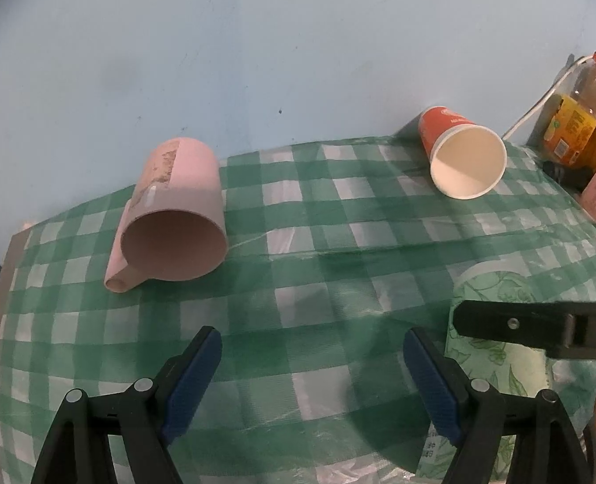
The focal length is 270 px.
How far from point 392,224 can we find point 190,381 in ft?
0.650

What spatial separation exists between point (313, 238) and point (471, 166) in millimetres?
208

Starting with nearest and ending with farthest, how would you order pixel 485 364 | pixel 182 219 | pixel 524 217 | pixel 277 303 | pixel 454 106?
pixel 485 364 → pixel 277 303 → pixel 182 219 → pixel 524 217 → pixel 454 106

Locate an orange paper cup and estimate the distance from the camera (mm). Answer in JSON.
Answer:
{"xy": [463, 152], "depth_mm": 259}

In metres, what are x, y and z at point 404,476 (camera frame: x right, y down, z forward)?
(0.062, 0.140, 0.107)

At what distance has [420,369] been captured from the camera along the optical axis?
0.087 metres

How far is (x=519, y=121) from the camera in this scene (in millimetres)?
311

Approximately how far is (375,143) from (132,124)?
0.890 ft

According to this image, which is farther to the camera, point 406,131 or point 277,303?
point 406,131

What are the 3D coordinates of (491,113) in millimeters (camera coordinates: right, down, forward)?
(286, -200, 297)

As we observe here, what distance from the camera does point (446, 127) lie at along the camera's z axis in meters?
0.223

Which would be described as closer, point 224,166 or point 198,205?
point 198,205

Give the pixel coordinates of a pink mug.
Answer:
[171, 214]

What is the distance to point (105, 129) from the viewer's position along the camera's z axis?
20.5 cm

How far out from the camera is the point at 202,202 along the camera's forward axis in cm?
15.7

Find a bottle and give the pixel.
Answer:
(578,108)

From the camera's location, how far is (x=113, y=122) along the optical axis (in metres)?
0.203

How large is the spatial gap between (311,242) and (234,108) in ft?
0.501

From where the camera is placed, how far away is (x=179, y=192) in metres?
0.151

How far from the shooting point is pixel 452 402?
0.060 metres
